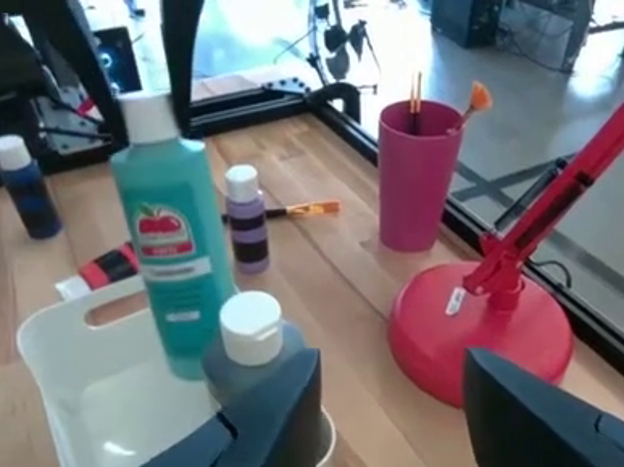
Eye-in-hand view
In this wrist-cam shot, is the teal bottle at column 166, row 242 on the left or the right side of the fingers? left
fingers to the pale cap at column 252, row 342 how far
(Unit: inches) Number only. 5.0
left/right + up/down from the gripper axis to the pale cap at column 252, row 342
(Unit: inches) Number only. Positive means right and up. [-2.1, -1.8]
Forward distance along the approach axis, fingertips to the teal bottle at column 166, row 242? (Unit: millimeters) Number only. 164
